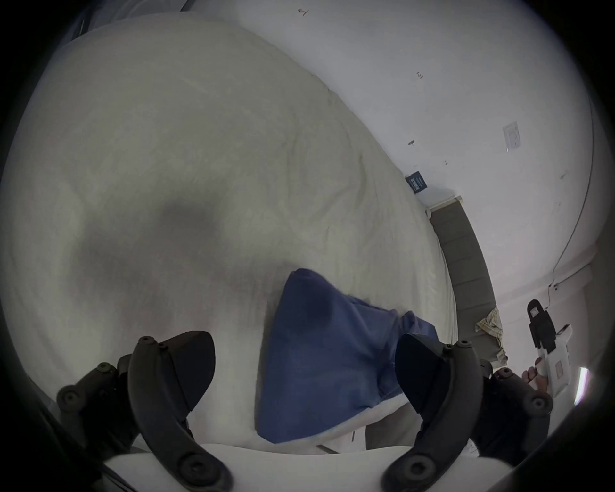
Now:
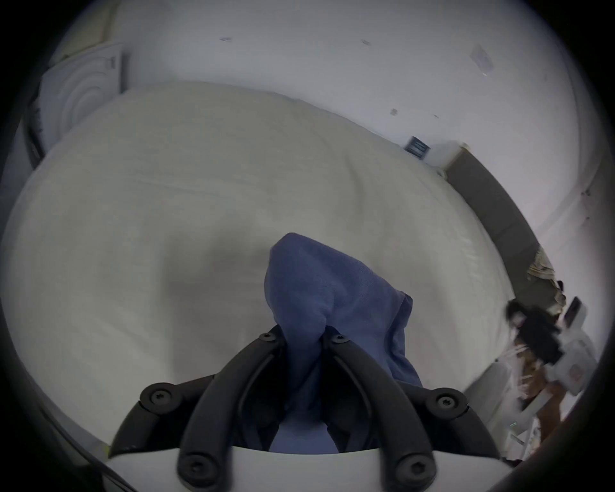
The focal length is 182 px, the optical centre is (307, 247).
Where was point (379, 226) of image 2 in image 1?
[370, 220]
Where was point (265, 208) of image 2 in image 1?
[284, 151]
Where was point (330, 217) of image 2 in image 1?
[335, 189]
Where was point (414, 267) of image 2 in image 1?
[388, 269]
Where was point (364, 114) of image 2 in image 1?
[384, 133]
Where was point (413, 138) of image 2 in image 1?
[417, 173]
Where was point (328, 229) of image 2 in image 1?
[331, 197]
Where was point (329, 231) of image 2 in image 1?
[331, 199]
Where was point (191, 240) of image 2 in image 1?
[207, 139]
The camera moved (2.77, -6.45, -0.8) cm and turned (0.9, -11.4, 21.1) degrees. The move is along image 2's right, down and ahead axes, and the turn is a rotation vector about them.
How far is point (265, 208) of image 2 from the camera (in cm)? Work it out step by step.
Same point in image 1: (284, 151)
Lens distortion: too large to triangulate
Depth by eye ≈ 24.9 cm
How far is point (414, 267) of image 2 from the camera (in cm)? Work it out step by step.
Same point in image 1: (388, 269)
Lens distortion: too large to triangulate
Depth by eye ≈ 31.6 cm
